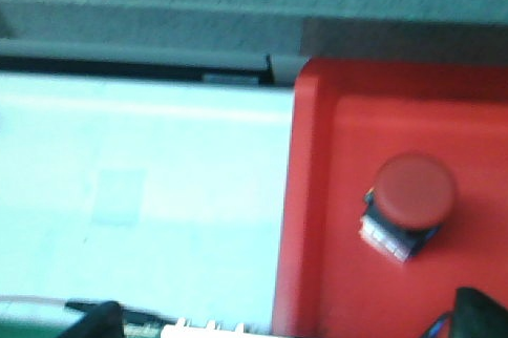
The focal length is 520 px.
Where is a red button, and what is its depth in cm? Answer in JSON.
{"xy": [416, 187], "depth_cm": 24.1}
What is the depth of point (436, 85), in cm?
31.2
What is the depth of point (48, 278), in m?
0.320
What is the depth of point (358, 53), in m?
0.279
